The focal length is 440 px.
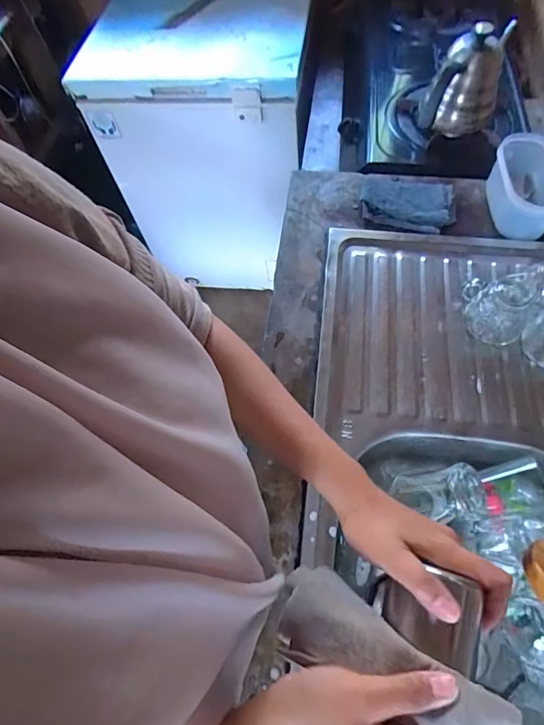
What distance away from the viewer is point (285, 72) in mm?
1042

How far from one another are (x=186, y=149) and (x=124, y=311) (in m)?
1.190

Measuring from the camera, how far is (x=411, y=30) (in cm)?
108.2

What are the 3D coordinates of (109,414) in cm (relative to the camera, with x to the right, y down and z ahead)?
(-7.3, 2.3, 20.2)

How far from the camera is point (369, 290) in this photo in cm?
69.4

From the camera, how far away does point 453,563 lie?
319mm

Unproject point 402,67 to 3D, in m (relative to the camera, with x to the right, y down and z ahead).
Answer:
(0.311, -0.702, 1.019)

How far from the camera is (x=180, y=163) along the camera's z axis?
131.7cm

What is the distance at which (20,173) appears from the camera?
22.2 cm

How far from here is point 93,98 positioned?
112.0cm

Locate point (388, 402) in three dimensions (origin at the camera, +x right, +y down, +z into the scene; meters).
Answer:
(0.160, 0.053, 0.607)

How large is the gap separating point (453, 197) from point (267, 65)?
2.078 ft

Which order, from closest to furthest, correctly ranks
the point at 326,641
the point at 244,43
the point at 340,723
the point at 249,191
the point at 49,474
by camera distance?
the point at 49,474 < the point at 340,723 < the point at 326,641 < the point at 244,43 < the point at 249,191

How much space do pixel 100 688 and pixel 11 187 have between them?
0.229m

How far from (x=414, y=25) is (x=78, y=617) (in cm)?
137.3

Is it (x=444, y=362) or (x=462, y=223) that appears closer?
(x=444, y=362)

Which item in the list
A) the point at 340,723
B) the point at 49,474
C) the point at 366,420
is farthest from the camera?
the point at 366,420

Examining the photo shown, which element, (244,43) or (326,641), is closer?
(326,641)

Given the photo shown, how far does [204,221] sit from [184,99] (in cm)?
45.1

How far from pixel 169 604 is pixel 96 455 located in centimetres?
8.6

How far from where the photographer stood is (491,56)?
0.742 m

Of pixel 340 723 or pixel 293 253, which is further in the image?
pixel 293 253

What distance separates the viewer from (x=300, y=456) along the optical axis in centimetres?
37.5
